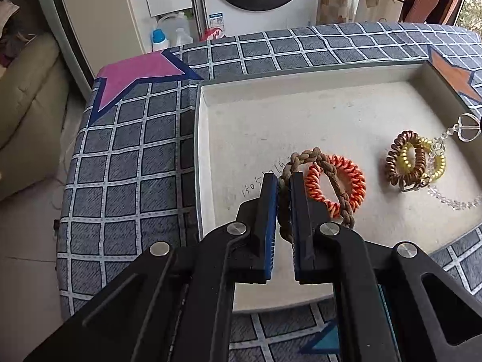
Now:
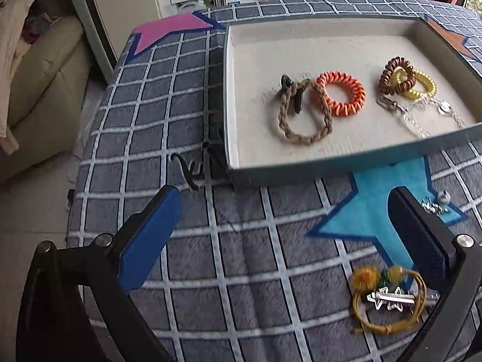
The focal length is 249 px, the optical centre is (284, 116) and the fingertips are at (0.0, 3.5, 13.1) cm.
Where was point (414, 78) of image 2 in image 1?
[424, 157]
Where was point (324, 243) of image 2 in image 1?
[318, 358]
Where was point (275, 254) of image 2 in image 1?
out of view
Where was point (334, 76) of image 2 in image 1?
[330, 162]
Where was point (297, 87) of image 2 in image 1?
[285, 176]
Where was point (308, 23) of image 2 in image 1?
[298, 78]
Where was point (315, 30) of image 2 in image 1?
[307, 84]
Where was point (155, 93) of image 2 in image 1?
[122, 173]
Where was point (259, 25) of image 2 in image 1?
[239, 83]
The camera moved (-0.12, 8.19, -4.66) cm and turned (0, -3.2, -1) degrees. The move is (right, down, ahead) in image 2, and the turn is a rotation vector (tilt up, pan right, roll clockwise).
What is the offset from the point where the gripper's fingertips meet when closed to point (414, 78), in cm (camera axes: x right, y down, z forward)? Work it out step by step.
In image 1: (424, 157)
Lens distortion: too large to triangulate
Estimated depth ≈ 25.3 cm
Right of the camera ≈ 14.8 cm
Down from the camera ≈ -4.2 cm
Offset = (right, down, depth) − fingertips = (14.8, -4.2, 25.3) − (0.0, 3.5, 13.1) = (14.8, -7.7, 12.2) cm
Would closing now pinch that exact spot? no
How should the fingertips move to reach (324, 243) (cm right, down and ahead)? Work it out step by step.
In image 1: (318, 358)
Lens distortion: too large to triangulate
Estimated depth ≈ 15.7 cm
Right of the camera ≈ 2.8 cm
Down from the camera ≈ 8.9 cm
Offset = (right, down, depth) − fingertips = (2.8, 8.9, 15.7) − (0.0, 3.5, 13.1) = (2.8, 5.4, 2.6) cm
Would closing now pinch that exact spot? no
